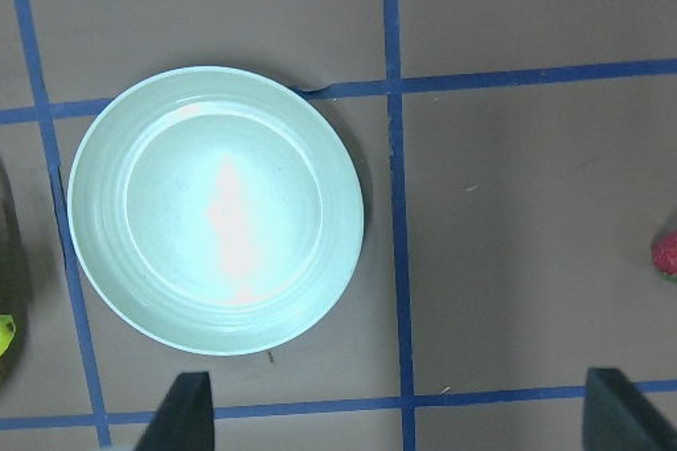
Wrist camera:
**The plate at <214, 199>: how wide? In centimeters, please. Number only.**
20

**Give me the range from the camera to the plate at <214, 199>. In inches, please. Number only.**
17

